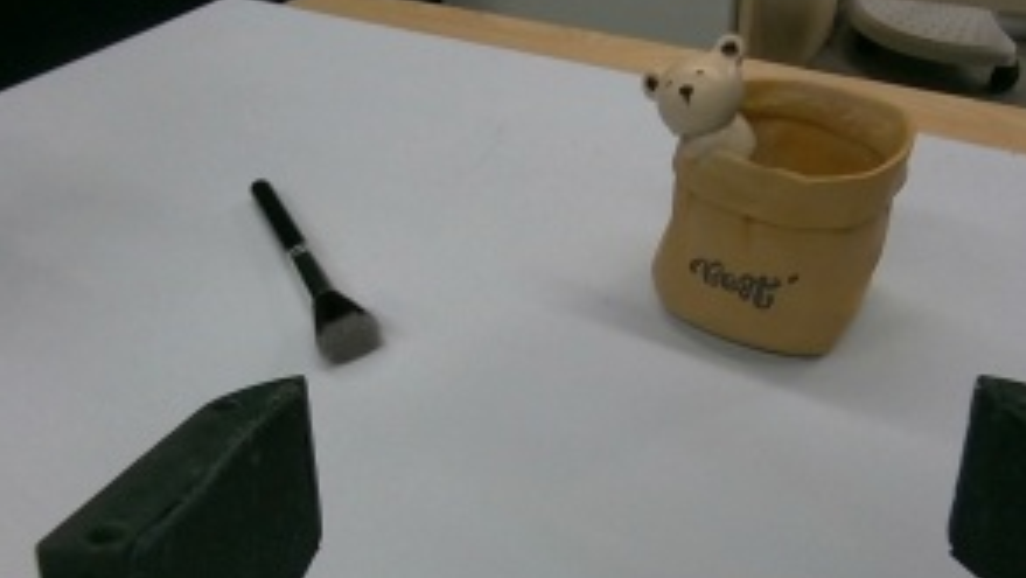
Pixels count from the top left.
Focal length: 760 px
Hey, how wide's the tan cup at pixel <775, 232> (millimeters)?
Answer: 71mm
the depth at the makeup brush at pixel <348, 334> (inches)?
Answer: 11.6in
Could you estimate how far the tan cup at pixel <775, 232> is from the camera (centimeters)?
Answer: 24.6cm
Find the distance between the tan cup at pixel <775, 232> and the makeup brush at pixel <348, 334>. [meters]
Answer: 0.162m
